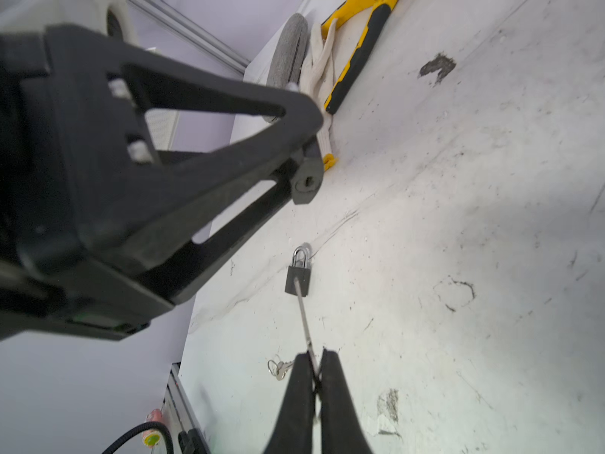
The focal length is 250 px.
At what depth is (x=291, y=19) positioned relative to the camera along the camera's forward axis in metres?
0.396

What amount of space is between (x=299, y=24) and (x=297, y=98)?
1.227 ft

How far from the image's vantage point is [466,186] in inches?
6.55

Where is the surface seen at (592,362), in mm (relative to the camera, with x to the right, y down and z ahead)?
(130, 57, 109)

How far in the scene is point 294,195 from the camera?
0.372 feet

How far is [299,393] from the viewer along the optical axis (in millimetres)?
74

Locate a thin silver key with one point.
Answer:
(303, 311)

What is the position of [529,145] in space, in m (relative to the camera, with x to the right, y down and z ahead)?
(0.134, -0.045, 0.142)

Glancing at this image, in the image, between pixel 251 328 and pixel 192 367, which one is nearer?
pixel 251 328

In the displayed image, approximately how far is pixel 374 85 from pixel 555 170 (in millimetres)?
179

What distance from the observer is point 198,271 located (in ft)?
0.339

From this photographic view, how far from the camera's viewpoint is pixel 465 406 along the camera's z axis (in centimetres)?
14.4

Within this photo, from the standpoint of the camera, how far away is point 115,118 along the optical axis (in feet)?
0.210

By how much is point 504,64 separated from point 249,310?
0.368 m

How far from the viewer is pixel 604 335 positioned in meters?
0.107

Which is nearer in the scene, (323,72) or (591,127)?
(591,127)

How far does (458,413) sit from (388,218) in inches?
5.02
